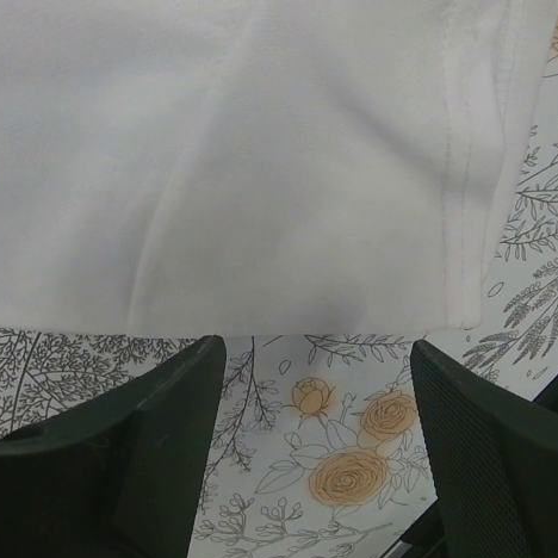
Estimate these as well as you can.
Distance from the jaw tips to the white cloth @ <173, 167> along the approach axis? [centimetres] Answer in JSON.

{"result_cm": 4.2}

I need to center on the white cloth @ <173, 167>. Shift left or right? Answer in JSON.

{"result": "left"}

